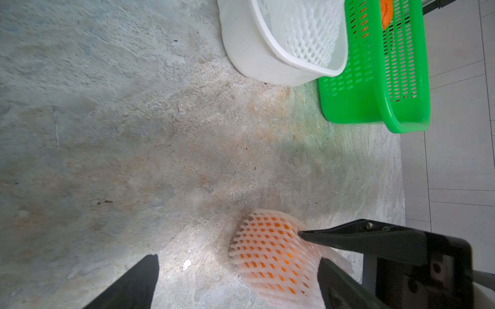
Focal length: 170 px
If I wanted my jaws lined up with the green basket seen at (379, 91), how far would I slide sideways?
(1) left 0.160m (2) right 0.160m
2
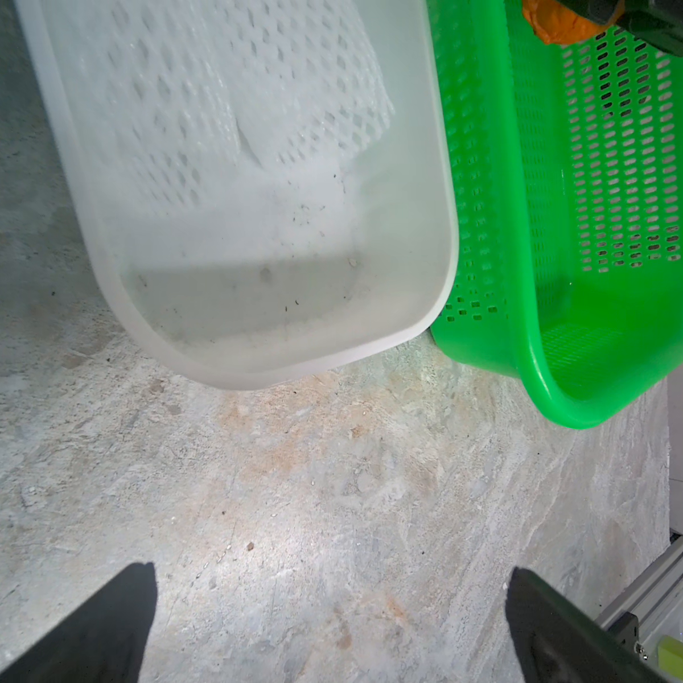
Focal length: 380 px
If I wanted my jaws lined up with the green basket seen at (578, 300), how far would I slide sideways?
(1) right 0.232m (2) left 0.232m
1
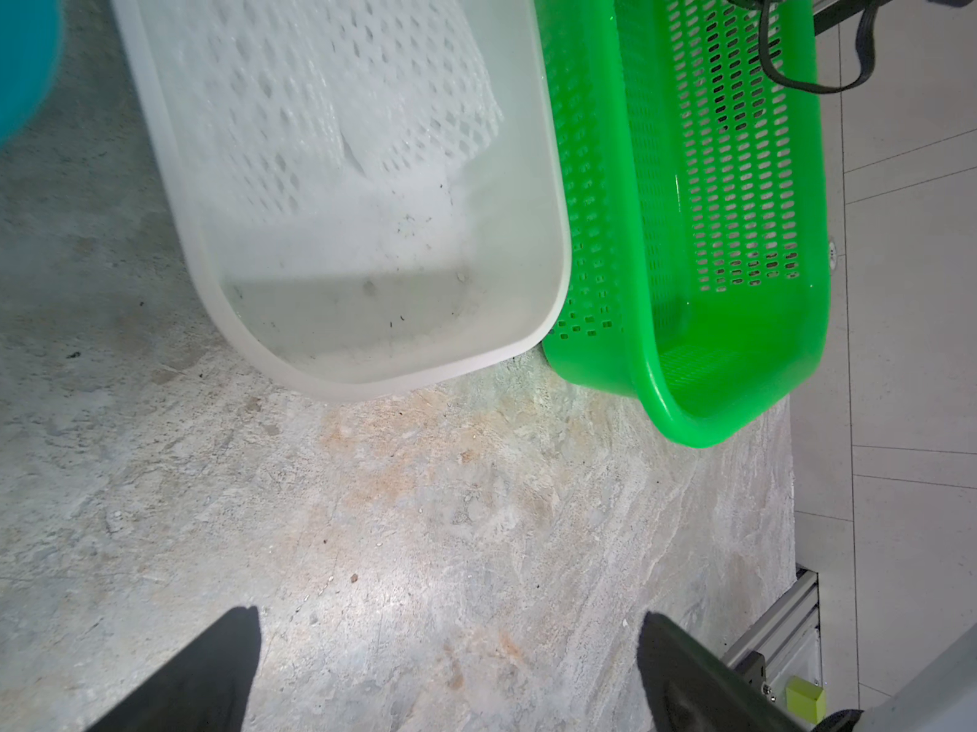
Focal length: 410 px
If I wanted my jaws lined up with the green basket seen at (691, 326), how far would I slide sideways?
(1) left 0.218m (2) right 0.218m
2
